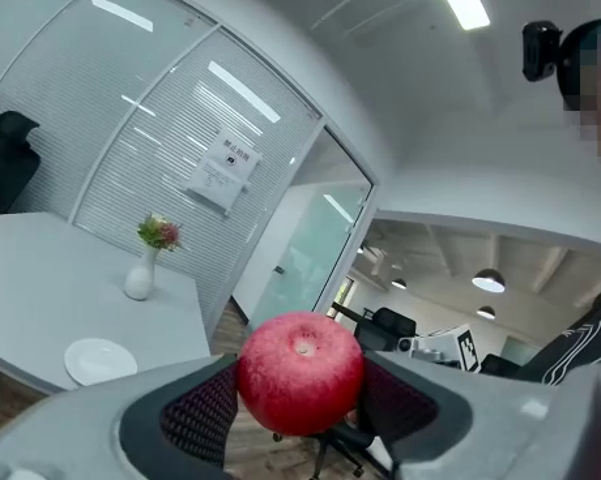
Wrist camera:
Q: How far away does the apple at 299,368 sit from the point where this was shot in m?
A: around 0.07 m
Q: Which one is less deep in the scene, the spot at 420,108 or the spot at 312,331?
A: the spot at 312,331
Q: what is distance of the spot at 312,124 to the camera
(Unit: m)
A: around 1.62 m
Q: Estimate how far from the lens the spot at 370,273 is. (Unit: m)
A: around 5.15 m
Q: Estimate depth: the spot at 190,307. (Unit: m)
A: around 0.77 m
Q: Quick one: depth of the spot at 429,210 in m?
A: around 1.75 m
Q: Depth estimate for the spot at 179,154, please. (Unit: m)
A: around 1.10 m
